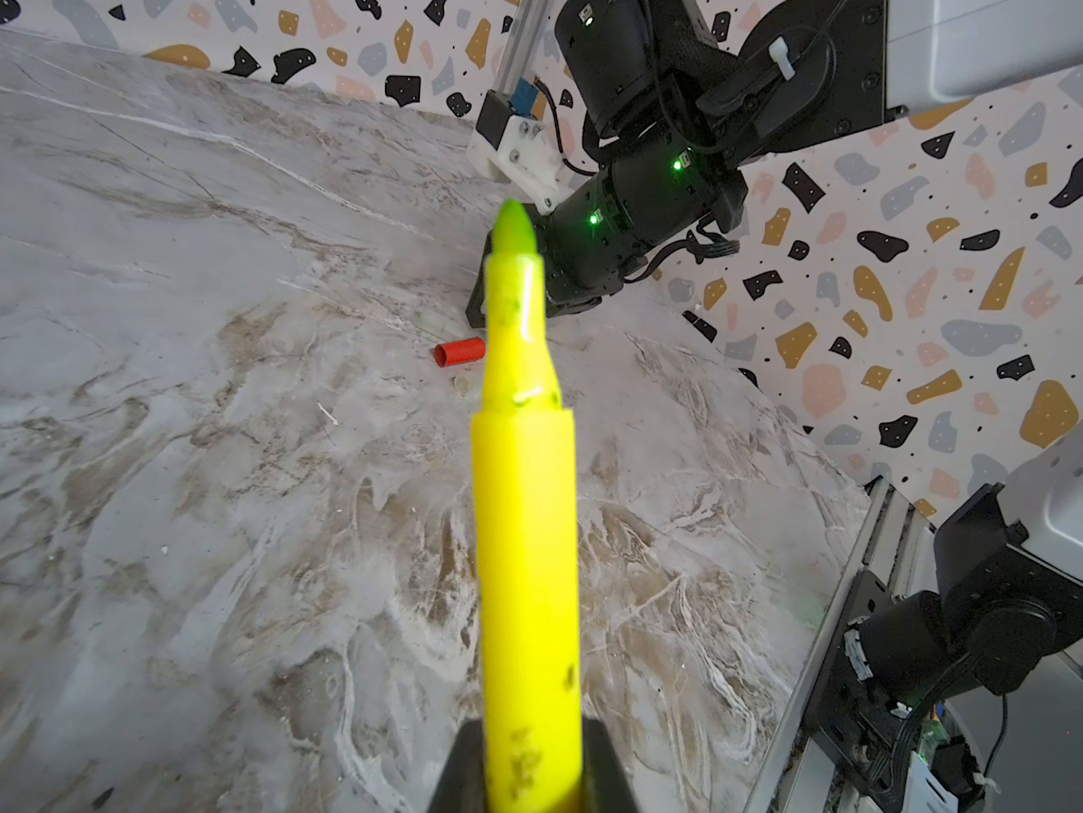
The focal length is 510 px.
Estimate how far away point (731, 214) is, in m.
0.29
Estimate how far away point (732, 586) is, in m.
0.38
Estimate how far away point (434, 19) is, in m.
0.64
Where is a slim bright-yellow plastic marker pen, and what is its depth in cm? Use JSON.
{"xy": [537, 802], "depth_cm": 6.3}
